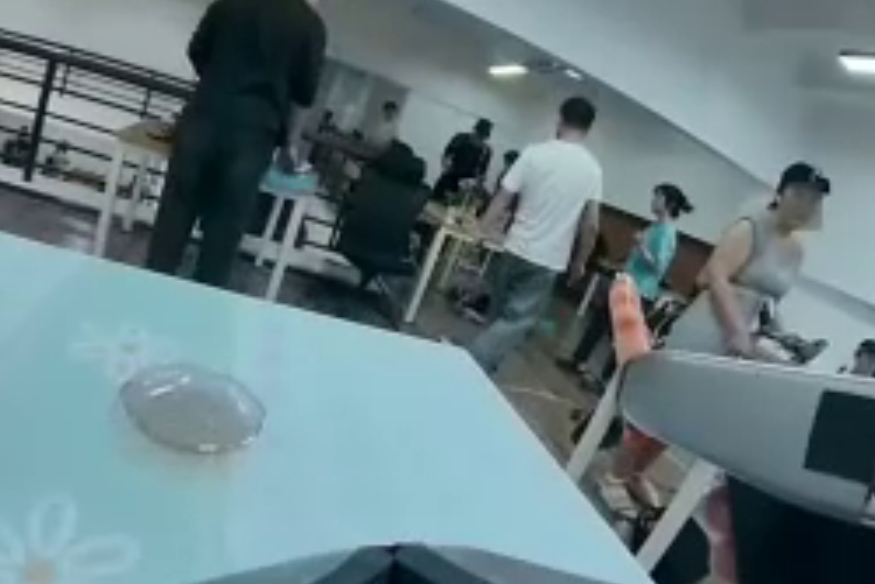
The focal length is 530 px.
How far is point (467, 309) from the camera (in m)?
4.225
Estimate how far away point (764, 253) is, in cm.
178.4
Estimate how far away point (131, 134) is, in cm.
230.4
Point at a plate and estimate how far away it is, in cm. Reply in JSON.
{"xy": [190, 410], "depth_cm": 56.0}
